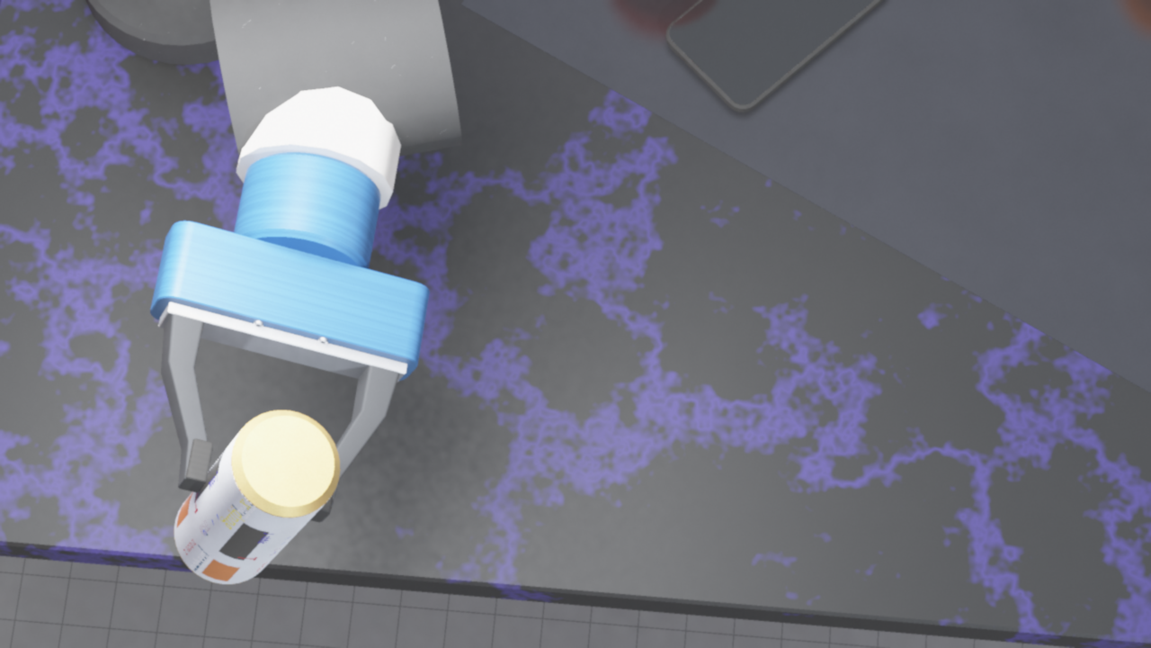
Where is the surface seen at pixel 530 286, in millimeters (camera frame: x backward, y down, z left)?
(-1610, -23, 27)

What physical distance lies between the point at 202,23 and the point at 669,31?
0.946 ft

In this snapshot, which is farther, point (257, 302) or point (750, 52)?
point (750, 52)

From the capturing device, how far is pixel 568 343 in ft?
5.239

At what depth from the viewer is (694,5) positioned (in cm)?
166.5

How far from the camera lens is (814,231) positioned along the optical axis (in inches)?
63.82

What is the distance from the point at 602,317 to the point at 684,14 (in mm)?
205

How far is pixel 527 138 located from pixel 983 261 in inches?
11.38

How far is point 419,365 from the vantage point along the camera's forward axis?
5.224 ft

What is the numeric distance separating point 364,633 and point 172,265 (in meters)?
0.870

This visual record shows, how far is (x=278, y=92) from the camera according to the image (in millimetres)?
1364

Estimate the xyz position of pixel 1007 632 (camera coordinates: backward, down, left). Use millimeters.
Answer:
(-1539, 178, -250)

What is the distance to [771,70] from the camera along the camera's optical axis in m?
1.649

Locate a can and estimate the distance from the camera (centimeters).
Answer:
(257, 497), 124.9 centimeters

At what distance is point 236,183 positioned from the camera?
1.634 metres

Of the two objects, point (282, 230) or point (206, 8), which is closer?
point (282, 230)

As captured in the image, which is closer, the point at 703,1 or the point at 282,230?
the point at 282,230

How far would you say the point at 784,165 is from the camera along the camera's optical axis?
1.636 meters
